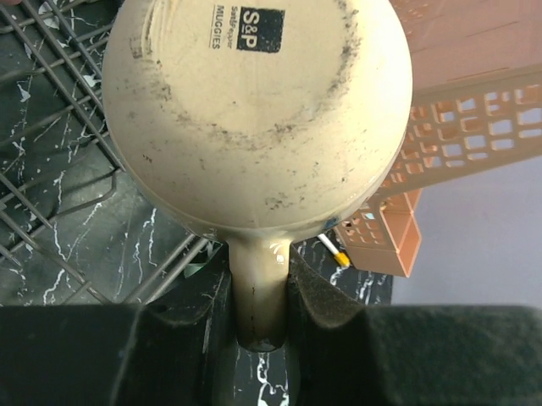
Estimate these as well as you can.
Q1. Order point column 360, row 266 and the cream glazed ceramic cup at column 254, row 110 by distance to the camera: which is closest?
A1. the cream glazed ceramic cup at column 254, row 110

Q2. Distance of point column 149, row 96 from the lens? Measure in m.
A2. 0.089 meters

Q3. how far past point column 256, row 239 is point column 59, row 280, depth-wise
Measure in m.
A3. 0.147 meters

